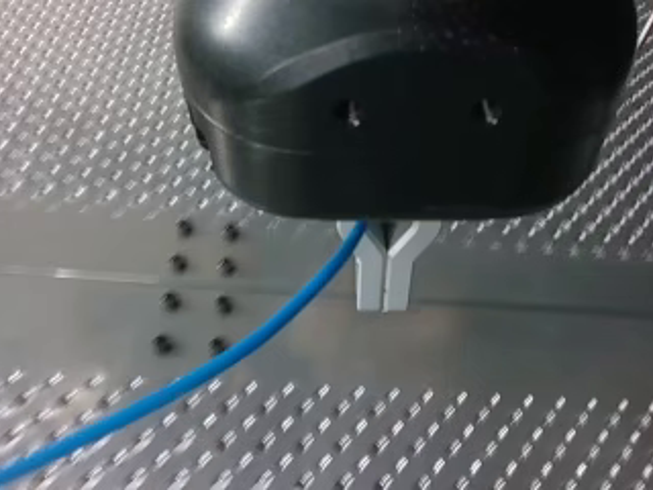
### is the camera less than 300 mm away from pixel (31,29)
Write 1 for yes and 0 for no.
0

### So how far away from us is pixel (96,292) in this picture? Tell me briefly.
Its depth is about 364 mm.

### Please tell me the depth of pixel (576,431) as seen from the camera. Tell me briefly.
Pixel (576,431) sits about 346 mm away.

